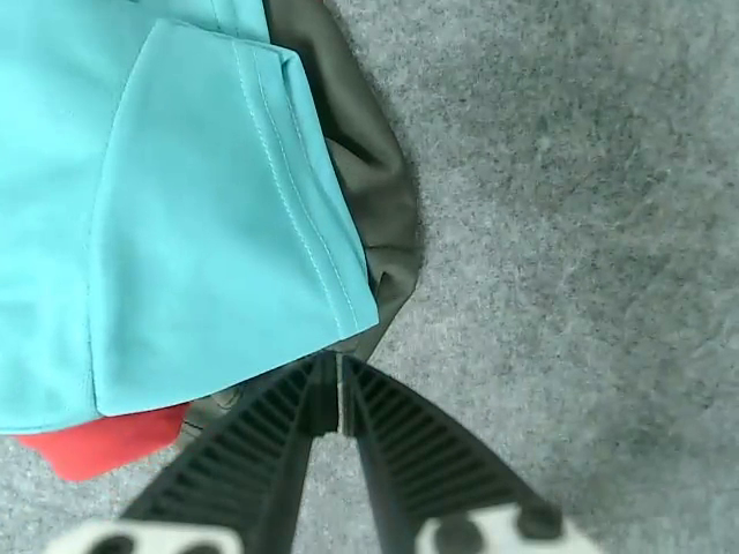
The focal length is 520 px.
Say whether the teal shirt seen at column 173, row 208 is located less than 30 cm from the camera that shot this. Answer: Yes
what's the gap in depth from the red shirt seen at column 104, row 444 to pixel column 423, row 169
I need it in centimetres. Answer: 5.3 cm
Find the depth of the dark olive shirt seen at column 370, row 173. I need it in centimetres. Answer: 21.1 cm
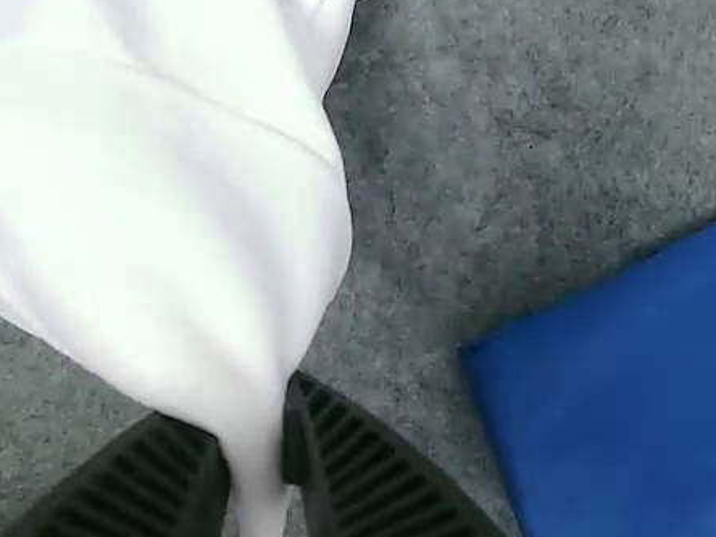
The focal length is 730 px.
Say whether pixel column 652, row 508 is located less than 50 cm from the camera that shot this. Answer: Yes
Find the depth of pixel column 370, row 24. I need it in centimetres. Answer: 25.1 cm
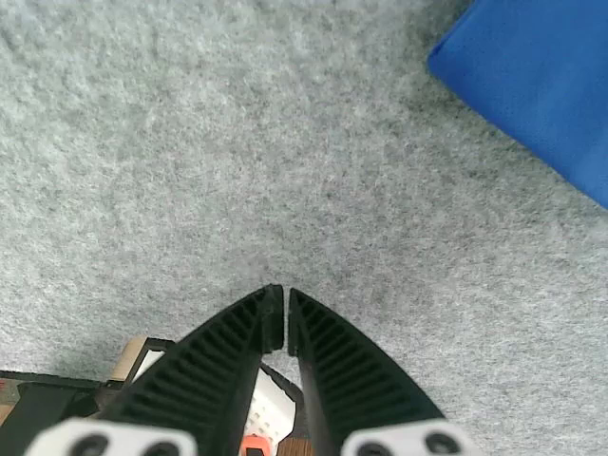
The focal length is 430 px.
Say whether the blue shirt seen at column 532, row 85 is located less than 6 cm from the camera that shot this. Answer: No
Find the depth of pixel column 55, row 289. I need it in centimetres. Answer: 23.7 cm
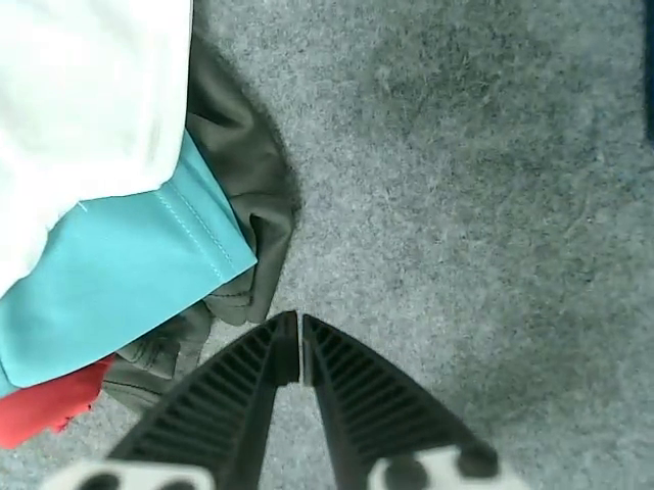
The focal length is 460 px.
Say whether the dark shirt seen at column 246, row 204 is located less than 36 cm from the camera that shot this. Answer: Yes
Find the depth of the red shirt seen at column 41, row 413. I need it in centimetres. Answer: 18.0 cm
